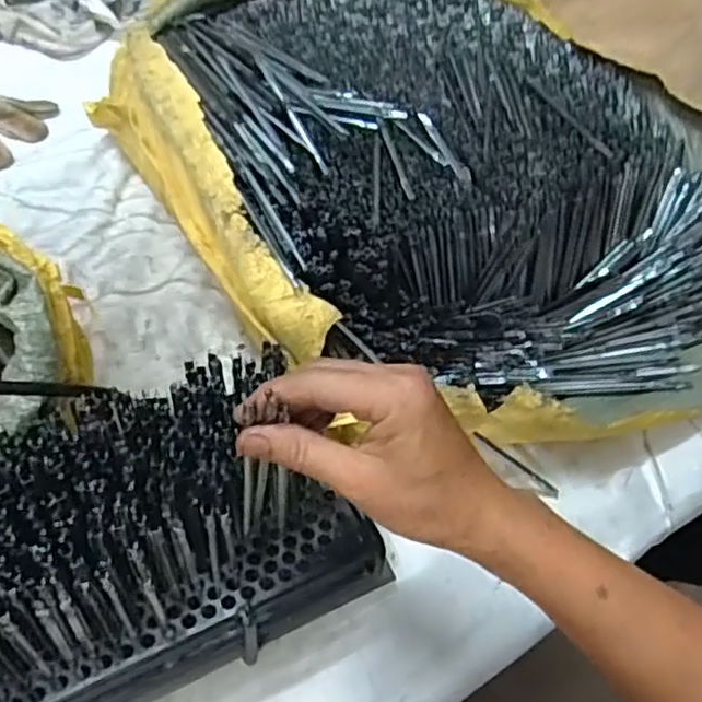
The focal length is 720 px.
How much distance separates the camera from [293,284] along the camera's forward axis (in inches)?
19.60

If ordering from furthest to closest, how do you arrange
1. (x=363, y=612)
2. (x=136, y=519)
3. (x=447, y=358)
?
1. (x=447, y=358)
2. (x=363, y=612)
3. (x=136, y=519)

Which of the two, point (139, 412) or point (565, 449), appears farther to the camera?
point (565, 449)

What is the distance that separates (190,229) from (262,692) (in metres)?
0.365

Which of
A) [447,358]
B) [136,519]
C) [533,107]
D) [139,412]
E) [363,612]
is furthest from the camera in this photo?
[533,107]

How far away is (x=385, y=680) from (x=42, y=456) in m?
0.256

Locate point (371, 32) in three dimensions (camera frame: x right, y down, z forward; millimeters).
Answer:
(20, -310, 717)

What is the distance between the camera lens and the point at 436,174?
58.6 cm

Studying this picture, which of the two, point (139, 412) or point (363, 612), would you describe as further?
point (363, 612)

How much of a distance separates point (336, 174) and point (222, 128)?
0.095 metres

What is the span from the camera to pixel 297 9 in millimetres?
726

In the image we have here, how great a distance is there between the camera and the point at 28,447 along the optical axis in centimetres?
37.3

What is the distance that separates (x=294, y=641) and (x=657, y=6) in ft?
3.106

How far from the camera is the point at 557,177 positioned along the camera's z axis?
0.587 m

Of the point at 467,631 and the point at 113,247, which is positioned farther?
the point at 113,247

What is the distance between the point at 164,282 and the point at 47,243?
4.83 inches

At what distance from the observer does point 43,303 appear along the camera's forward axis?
0.437 meters

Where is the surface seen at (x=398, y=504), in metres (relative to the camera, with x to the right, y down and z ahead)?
(0.021, 0.067, 0.309)

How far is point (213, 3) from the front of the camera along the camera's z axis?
670mm

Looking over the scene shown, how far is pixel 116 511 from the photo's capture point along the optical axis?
0.351 metres

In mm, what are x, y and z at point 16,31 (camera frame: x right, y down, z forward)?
(-393, -375, 861)

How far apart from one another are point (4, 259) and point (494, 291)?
1.190 feet

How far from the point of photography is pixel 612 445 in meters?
0.553
